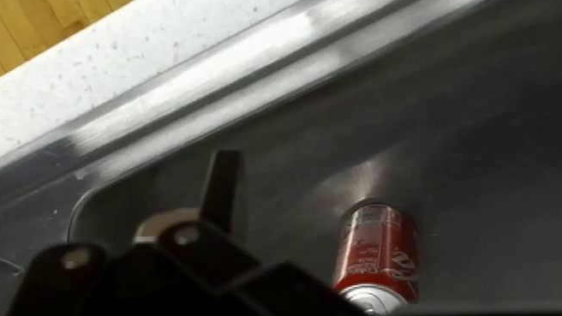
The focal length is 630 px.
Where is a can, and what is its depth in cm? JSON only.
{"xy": [375, 279], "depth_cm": 37.1}
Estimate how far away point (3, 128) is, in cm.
35.5
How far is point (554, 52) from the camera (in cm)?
40.2
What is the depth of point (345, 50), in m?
0.309
